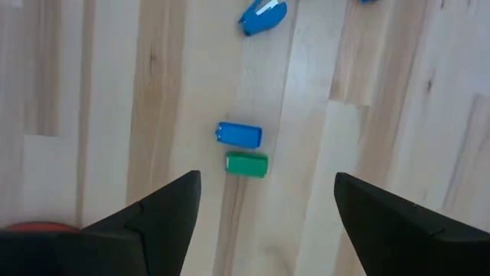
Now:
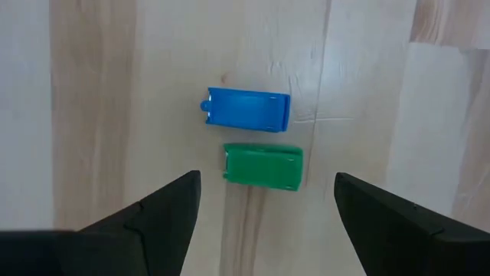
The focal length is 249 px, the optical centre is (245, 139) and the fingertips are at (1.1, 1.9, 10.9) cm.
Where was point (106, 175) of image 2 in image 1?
[157, 169]
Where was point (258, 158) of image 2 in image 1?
[245, 161]
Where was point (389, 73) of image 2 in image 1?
[317, 116]
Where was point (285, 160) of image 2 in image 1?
[259, 162]
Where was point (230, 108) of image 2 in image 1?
[231, 134]
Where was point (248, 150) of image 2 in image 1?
[239, 156]
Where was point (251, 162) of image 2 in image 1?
[240, 162]
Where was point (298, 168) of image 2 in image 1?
[265, 166]
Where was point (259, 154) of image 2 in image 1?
[245, 159]
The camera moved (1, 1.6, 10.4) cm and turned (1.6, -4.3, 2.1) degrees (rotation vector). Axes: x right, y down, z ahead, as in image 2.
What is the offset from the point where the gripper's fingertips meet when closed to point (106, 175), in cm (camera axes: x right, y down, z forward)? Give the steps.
Match in image 1: (157, 169)
Lens distortion: small
With the camera's turn undone = (157, 169) rotated by (-1.6, 4.3, -2.1) degrees = (178, 178)
Disparity in x = 178 - 106 = 72 px
Pixels from centre = 178 - 245 = -67 px
Depth = (focal length · move right - pixels from centre · move ahead) / disparity = (249 · 1 - (-67) · 10.4) / 72 = (249 - (-696.8)) / 72 = 945.8 / 72 = 13.1 cm
Right of the camera = (x - centre x) · depth / focal length = (106 - 245) · 13.1 / 249 = -7.3 cm
Down from the camera = (y - centre y) · depth / focal length = (175 - 139) · 13.1 / 249 = 1.9 cm
Offset = (right, down, depth) - fingertips = (-7.3, 1.9, 13.1) - (1.1, 1.9, 10.9) = (-8.4, 0.0, 2.2) cm
Is that point where the fingertips would close? no
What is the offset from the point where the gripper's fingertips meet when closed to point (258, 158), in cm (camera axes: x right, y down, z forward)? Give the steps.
Match in image 1: (245, 161)
Lens distortion: small, but the point shifts too little to triangulate reliably
Estimated depth ≈ 11.2 cm
Right of the camera = (x - centre x) · depth / focal length = (258 - 245) · 11.2 / 249 = 0.6 cm
Down from the camera = (y - centre y) · depth / focal length = (158 - 139) · 11.2 / 249 = 0.9 cm
Offset = (right, down, depth) - fingertips = (0.6, 0.9, 11.2) - (1.1, 1.9, 10.9) = (-0.5, -1.0, 0.3) cm
Is that point where the fingertips would close? maybe
